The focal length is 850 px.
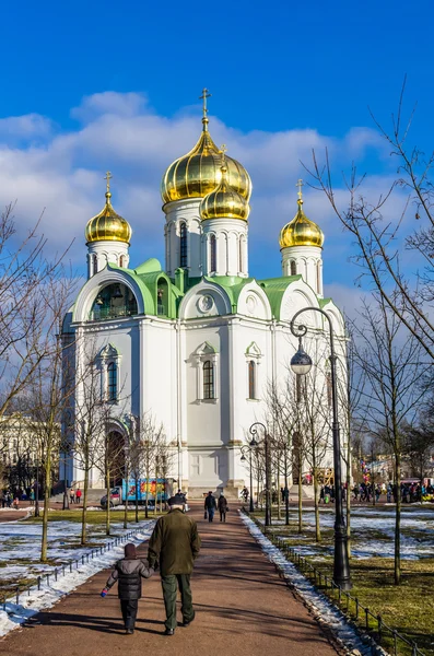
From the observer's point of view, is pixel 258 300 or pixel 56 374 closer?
pixel 56 374

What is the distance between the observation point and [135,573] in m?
9.66

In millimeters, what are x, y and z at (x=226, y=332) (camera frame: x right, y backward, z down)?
(614, -52844, 307)

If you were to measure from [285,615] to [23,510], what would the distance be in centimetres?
3605

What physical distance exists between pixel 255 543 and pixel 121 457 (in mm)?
24738

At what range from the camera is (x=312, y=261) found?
64.3 meters

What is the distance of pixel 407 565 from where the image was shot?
16688 millimetres

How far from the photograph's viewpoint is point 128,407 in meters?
52.5

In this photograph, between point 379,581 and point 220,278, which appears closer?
point 379,581

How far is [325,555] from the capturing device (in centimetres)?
1831

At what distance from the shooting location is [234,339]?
5231 cm

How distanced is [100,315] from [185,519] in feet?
153

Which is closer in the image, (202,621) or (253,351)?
(202,621)

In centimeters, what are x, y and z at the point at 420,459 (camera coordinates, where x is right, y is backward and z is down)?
(1340, -5581, 868)

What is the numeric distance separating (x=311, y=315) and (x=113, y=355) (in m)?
16.1

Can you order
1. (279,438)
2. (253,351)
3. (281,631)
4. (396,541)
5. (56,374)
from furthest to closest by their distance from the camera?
(253,351), (279,438), (56,374), (396,541), (281,631)

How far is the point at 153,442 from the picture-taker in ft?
149

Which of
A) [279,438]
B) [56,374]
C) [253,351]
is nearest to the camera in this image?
[56,374]

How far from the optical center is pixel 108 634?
32.0 feet

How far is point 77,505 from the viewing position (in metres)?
48.6

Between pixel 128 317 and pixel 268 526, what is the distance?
26.7 m

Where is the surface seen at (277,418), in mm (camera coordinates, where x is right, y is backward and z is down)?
(2562, -36094, 3844)

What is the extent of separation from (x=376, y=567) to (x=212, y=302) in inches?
1503
